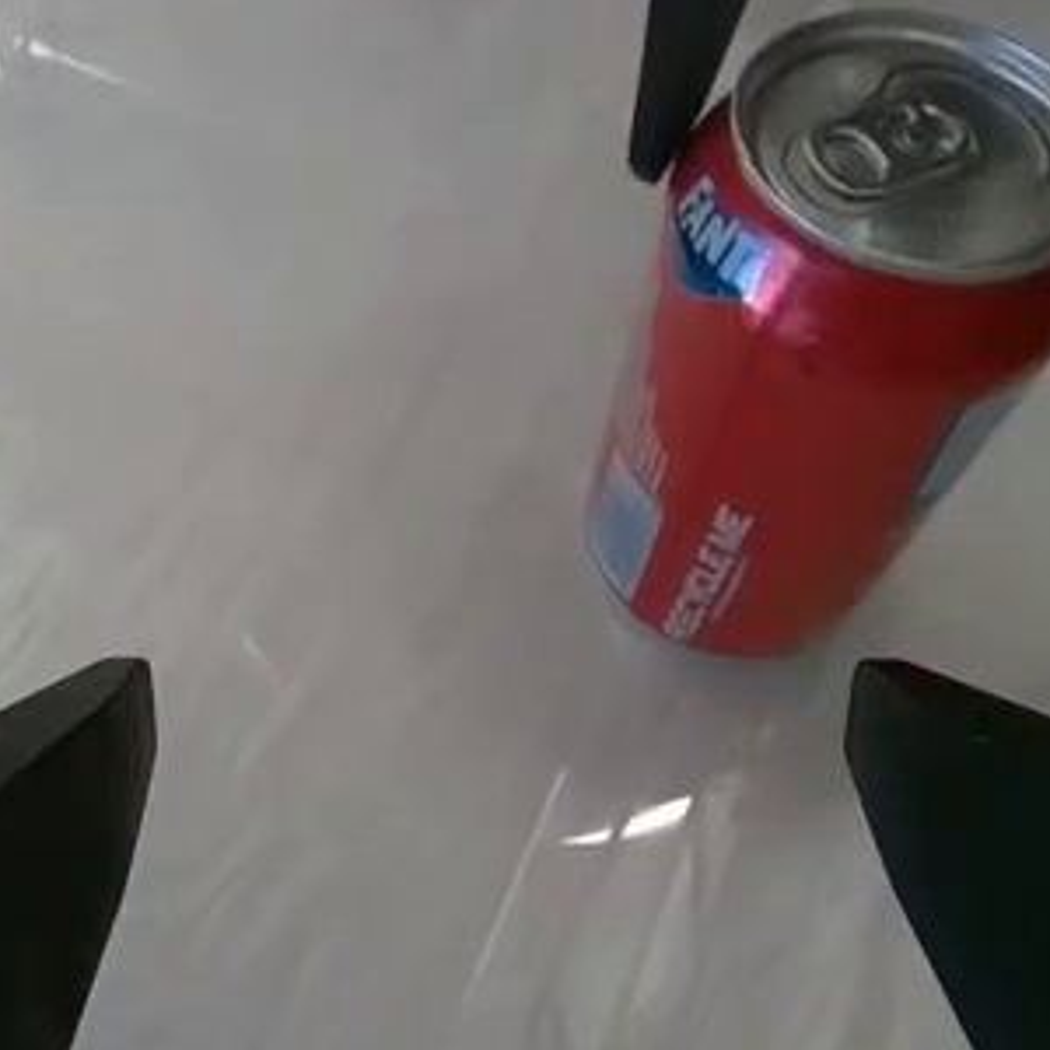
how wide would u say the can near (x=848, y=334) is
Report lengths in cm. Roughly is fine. The estimated width of the can near (x=848, y=334) is 6 cm.
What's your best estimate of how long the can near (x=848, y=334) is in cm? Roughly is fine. The estimate for the length of the can near (x=848, y=334) is 12 cm.
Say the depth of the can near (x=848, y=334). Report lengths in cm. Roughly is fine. From the viewpoint of this photo, the can near (x=848, y=334) is 16 cm away.
